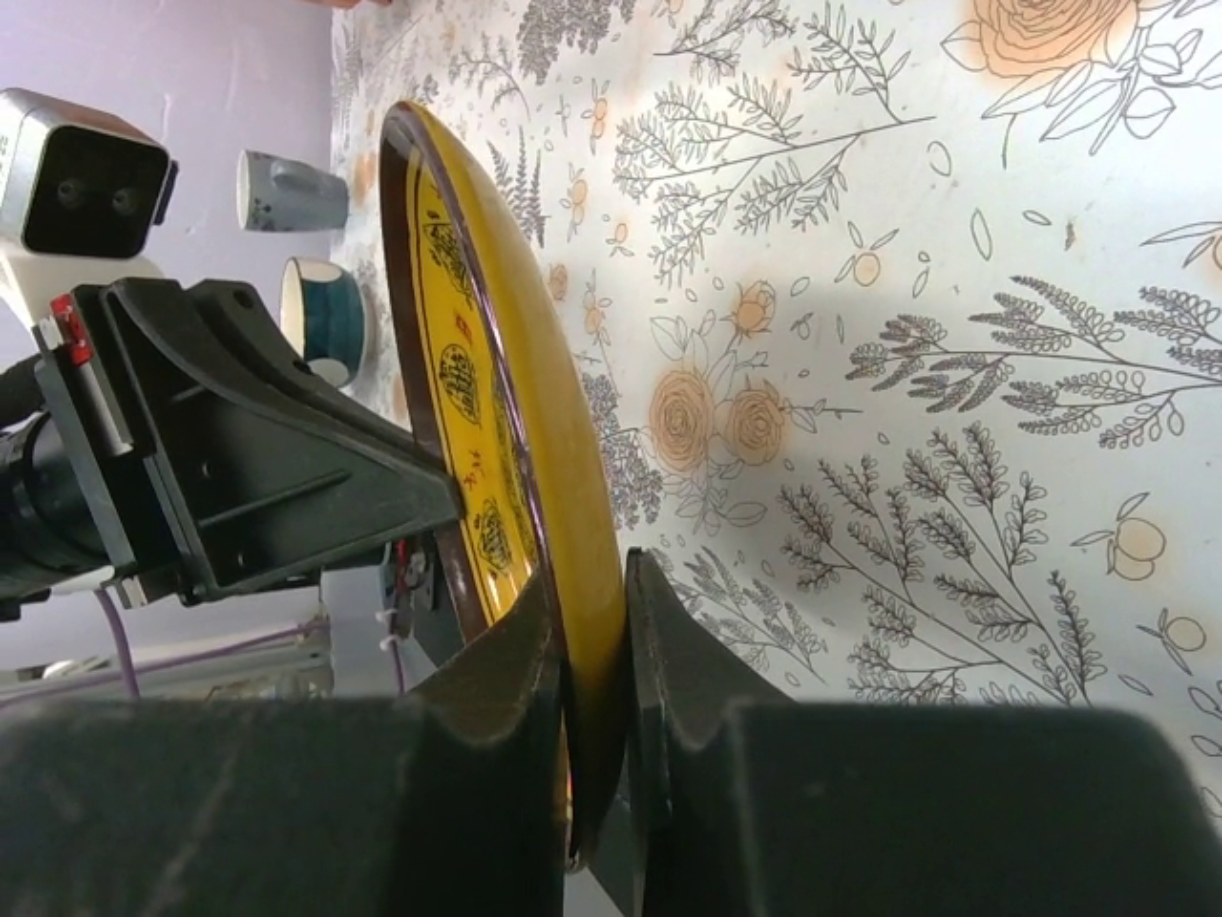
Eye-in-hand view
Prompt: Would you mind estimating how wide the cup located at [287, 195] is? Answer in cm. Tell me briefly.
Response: 5.9 centimeters, roughly.

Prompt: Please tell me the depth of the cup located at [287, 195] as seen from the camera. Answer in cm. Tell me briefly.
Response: Estimated at 66.2 centimeters.

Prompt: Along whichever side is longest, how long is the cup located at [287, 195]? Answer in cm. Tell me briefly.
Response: 9.2 centimeters.

